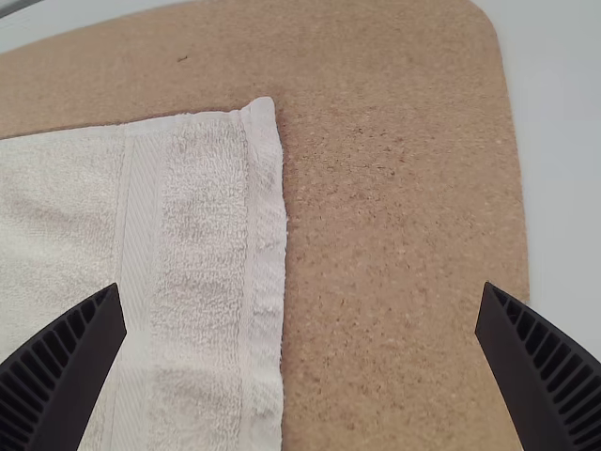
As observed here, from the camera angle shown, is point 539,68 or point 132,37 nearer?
point 539,68

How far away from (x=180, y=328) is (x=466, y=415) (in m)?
0.14

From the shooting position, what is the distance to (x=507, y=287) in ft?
0.71

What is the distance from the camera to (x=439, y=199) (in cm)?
23.2

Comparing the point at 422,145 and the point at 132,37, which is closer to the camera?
the point at 422,145

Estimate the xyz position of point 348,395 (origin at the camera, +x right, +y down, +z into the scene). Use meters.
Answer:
(0.018, 0.070, 0.219)

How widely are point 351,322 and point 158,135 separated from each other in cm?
14.6

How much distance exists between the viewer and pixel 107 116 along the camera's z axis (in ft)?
0.94

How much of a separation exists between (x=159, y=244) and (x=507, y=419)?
18.8 centimetres

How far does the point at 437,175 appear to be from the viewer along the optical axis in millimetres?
236

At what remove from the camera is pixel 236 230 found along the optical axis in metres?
0.25

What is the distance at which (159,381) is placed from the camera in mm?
236

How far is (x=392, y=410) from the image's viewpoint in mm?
213

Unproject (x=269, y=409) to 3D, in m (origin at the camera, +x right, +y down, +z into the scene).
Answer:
(-0.017, 0.078, 0.223)

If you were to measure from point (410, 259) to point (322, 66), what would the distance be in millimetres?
114

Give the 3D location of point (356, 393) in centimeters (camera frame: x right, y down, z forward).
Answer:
(2.2, 6.9, 21.9)

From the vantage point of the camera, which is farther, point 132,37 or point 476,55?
point 132,37

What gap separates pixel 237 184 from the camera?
0.829 feet

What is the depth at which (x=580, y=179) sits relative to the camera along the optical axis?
22.3 cm

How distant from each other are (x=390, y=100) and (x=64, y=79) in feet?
0.73

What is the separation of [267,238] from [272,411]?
0.264ft
